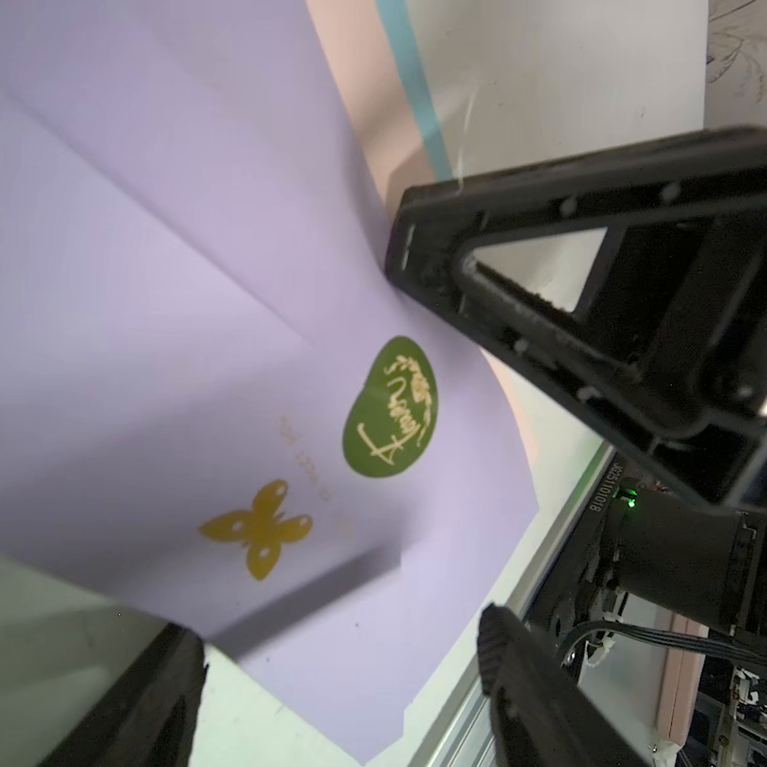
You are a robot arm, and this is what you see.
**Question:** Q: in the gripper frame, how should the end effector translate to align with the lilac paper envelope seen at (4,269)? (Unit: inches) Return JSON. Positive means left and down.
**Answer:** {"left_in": 2.0, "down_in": -2.9}

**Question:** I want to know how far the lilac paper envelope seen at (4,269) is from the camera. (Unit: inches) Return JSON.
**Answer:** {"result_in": 2.5}

